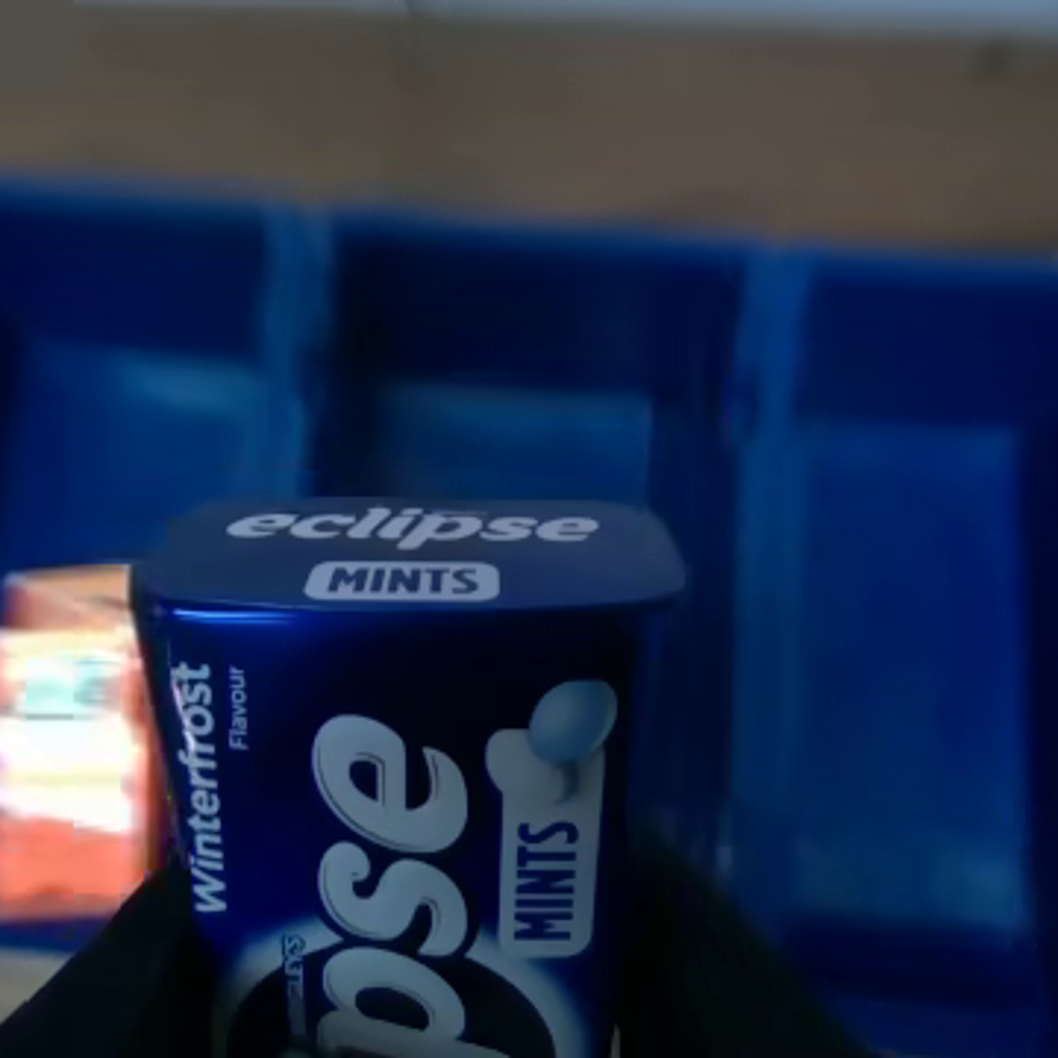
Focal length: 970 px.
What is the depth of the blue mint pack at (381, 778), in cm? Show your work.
Physical size ≈ 3.0 cm
Edge pixels: (171, 778), (624, 778)
Size in pixels = 624 - 171 = 453 px
Depth = focal length * physical size / size in pixels = 970 * 3.0 / 453 = 6.4 cm
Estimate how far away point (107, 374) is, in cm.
27.7
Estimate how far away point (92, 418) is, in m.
0.28
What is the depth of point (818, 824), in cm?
25.0
